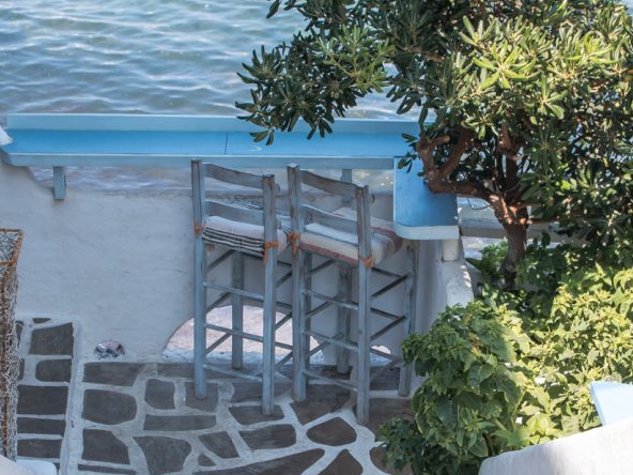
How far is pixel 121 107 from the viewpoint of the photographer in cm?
1746

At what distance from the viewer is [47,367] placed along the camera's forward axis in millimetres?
10042

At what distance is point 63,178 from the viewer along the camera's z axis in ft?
33.8

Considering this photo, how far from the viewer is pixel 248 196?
32.4 ft

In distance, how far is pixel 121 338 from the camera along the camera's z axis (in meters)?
10.7

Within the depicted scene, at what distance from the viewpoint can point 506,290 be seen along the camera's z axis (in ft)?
25.6

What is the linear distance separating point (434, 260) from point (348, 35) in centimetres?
249

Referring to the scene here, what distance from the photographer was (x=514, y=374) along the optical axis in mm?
6752

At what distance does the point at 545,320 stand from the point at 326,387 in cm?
333

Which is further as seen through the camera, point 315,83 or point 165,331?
point 165,331

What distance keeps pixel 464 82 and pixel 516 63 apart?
0.25 m

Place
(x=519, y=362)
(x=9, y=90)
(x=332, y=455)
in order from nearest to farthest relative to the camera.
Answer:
1. (x=519, y=362)
2. (x=332, y=455)
3. (x=9, y=90)

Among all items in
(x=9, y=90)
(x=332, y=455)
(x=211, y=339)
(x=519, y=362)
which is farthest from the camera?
(x=9, y=90)

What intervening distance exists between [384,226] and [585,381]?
10.1ft

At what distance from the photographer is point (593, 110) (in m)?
7.06

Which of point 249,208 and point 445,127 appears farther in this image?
point 249,208

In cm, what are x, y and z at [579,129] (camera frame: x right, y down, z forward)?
(128, -52, 729)

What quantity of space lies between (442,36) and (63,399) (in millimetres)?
3871

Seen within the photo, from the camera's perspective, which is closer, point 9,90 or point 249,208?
point 249,208

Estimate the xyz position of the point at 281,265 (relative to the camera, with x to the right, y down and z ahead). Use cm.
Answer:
(-24, 19, 1002)

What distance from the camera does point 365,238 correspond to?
9.25 meters

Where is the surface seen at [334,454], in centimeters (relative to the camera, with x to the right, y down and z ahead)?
(11, 138, 936)

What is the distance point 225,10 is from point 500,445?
14.6 m
